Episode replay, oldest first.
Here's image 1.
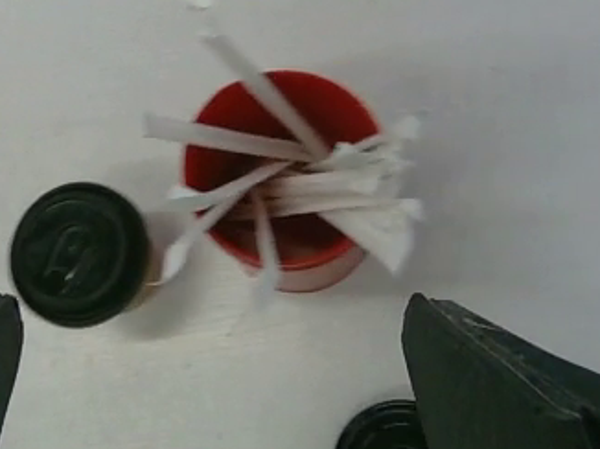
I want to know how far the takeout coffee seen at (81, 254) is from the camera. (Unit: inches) Depth: 16.6 in.
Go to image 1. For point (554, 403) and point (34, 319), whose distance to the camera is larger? Point (34, 319) is deeper.
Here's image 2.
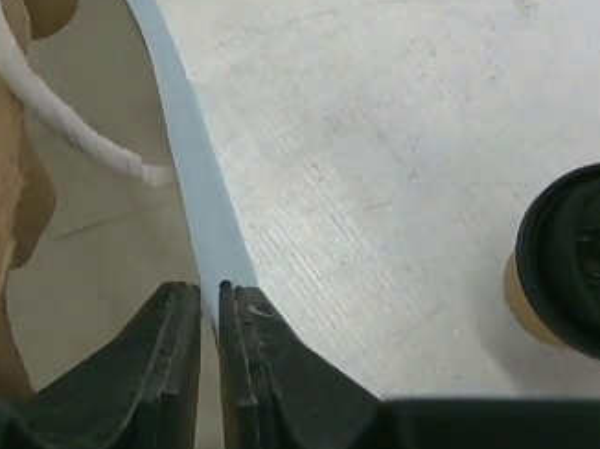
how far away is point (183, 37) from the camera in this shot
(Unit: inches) 18.0 in from the camera.
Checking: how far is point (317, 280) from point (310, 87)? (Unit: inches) ~4.7 in
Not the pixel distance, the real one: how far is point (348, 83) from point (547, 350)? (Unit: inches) They're about 7.4 in apart.
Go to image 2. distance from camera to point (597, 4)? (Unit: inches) The camera is 18.1 in from point (597, 4).
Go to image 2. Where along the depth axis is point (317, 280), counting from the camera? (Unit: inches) The camera is 16.5 in from point (317, 280).
